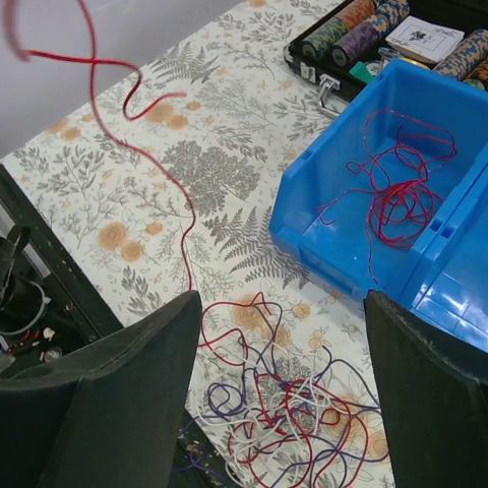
Q: By how much, and which way, is the blue bin at 479,117 off to the side of the gripper? Tell me briefly.
A: Best guess: 205 millimeters to the right.
Q: Along the tool's pointing axis, how far past the tip is the blue bin at 479,117? Tell me briefly.
A: 296 millimeters or so.
